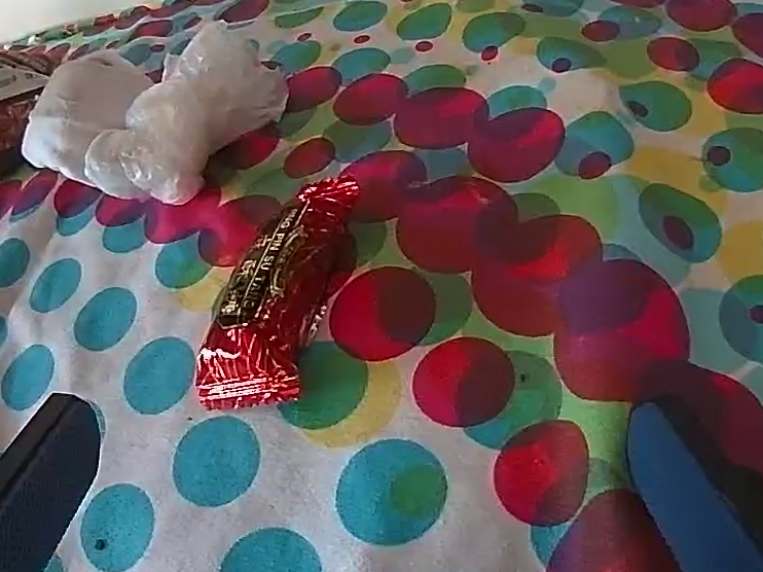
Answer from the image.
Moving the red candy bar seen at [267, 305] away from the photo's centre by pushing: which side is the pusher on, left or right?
Right
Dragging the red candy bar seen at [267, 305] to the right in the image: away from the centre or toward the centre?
Toward the centre
